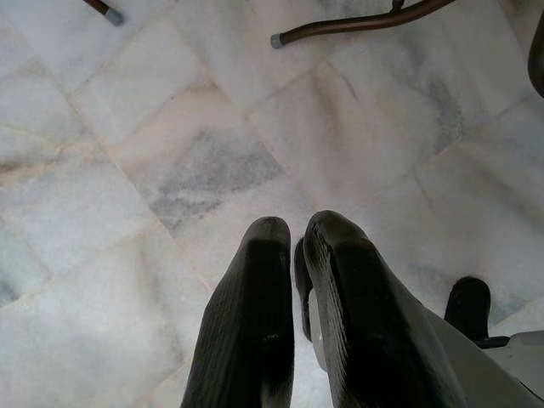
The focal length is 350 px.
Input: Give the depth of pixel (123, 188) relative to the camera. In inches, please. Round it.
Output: 27 in.
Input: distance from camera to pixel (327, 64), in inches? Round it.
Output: 27 in.
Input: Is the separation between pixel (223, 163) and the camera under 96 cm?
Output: Yes.
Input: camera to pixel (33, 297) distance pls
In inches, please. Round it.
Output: 26 in.
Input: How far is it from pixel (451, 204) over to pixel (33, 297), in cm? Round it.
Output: 82 cm.
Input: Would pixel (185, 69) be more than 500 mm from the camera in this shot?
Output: Yes.
